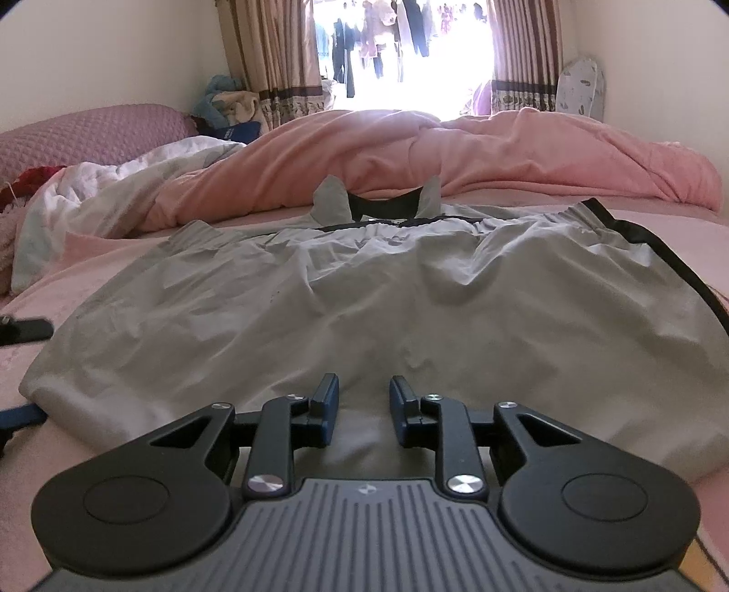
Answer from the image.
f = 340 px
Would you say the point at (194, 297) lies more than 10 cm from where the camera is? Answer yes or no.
yes

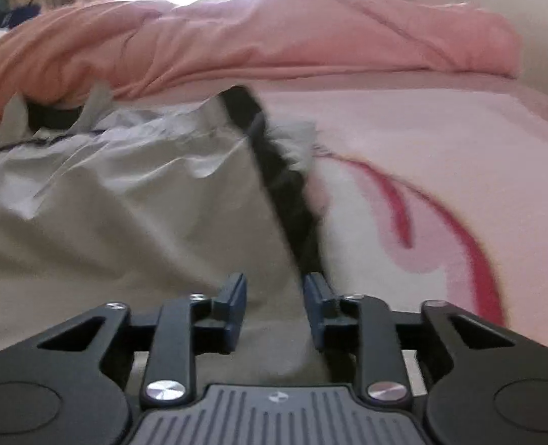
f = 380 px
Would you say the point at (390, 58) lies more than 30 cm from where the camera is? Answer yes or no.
yes

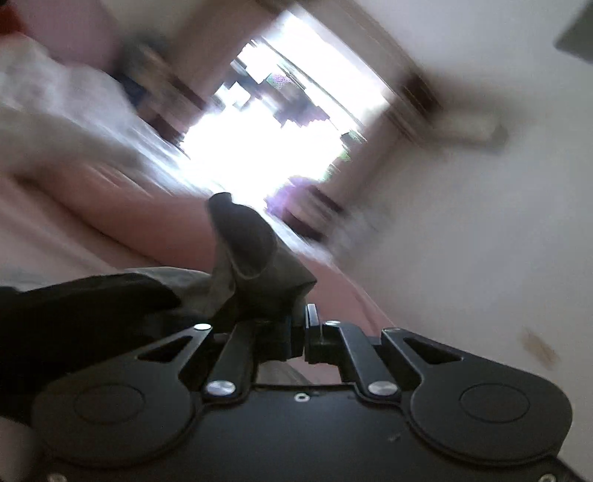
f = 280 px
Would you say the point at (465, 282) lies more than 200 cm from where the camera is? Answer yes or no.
no

